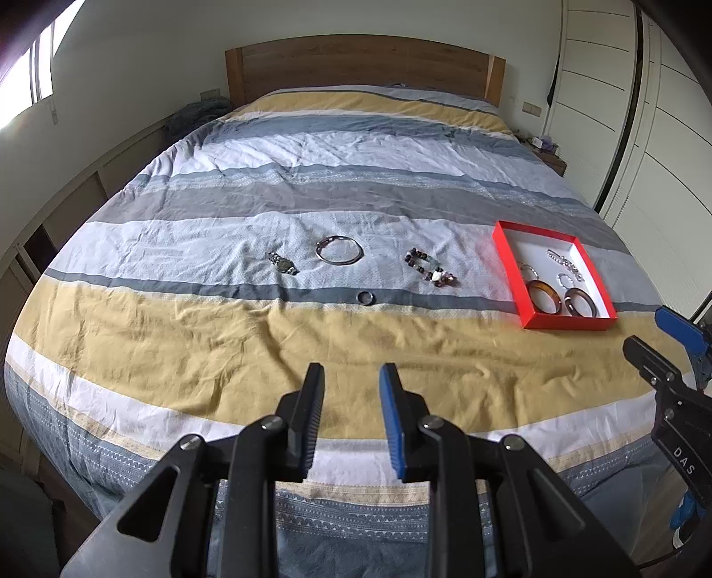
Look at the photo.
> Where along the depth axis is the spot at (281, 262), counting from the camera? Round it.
40 cm
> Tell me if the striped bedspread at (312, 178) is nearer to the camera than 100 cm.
yes
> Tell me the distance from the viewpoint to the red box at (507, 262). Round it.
39 cm
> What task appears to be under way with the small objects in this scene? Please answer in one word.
Sorting
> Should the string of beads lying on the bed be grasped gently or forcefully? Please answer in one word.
Gently
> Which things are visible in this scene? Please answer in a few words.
Bed, headboard, jewellery, red box, gripper jaws
